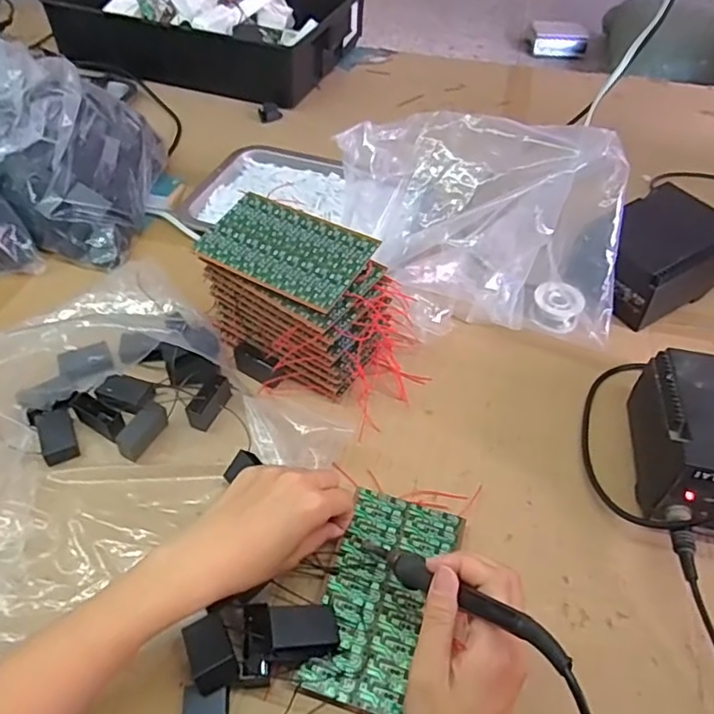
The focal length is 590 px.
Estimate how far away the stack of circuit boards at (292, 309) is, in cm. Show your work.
Edge pixels: (197, 254), (382, 325)
Real size across the view ≈ 19.7 cm
Size in pixels = sqrt((382 - 197)^2 + (325 - 254)^2) = 198 px
Depth = focal length * real size / size in pixels = 590 * 19.7 / 198 = 58.7 cm
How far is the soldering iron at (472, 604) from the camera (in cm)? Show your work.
Edge pixels: (363, 542), (571, 660)
Real size across the view ≈ 15.1 cm
Size in pixels = sqrt((571 - 363)^2 + (660 - 542)^2) = 239 px
Depth = focal length * real size / size in pixels = 590 * 15.1 / 239 = 37.3 cm
